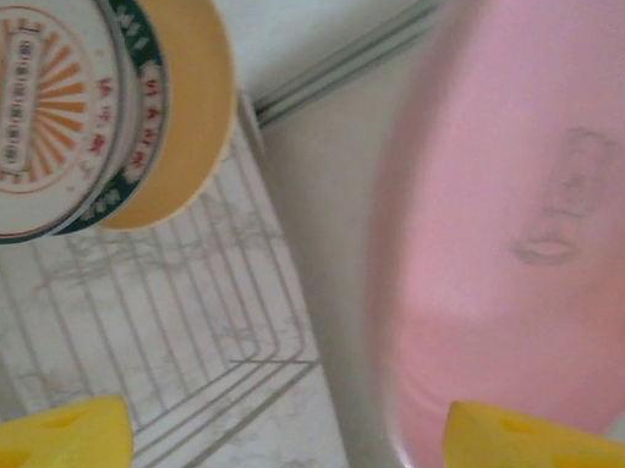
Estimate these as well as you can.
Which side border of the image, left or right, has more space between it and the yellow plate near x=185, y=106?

right

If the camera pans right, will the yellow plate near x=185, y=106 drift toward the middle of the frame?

no

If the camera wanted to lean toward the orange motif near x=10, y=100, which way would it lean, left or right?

left

